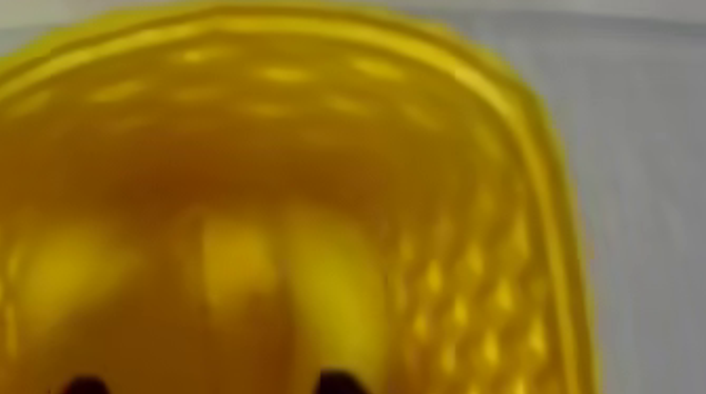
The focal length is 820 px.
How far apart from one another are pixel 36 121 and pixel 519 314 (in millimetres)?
149

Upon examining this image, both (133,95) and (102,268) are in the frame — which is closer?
(133,95)

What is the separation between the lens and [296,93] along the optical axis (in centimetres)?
25.0

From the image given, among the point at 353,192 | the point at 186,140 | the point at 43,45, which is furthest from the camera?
the point at 353,192

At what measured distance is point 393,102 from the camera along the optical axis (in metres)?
0.248

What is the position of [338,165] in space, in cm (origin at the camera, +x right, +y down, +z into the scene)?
(-0.5, -1.1, 28.0)

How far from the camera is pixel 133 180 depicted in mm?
270

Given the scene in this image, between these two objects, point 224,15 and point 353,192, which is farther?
point 353,192

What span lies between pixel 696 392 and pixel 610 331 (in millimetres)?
53

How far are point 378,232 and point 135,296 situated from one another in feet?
0.292

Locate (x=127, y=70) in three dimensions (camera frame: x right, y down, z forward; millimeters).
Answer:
(-61, -35, 218)

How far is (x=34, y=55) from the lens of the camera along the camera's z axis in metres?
0.192

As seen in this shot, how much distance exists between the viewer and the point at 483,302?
0.252 m

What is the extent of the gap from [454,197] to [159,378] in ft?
0.389

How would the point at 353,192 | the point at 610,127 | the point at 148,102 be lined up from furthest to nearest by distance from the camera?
the point at 610,127, the point at 353,192, the point at 148,102

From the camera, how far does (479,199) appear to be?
247 millimetres

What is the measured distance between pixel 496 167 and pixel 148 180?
11.7 centimetres

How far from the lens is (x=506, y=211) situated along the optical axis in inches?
9.35

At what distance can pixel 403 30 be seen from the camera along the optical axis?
22.4 centimetres

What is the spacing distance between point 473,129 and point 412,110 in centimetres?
2.0

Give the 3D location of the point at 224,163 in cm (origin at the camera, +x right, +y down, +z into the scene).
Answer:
(-4.4, -1.2, 27.8)

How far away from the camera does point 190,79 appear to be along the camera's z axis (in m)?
0.233

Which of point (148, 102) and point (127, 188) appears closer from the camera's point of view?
point (148, 102)
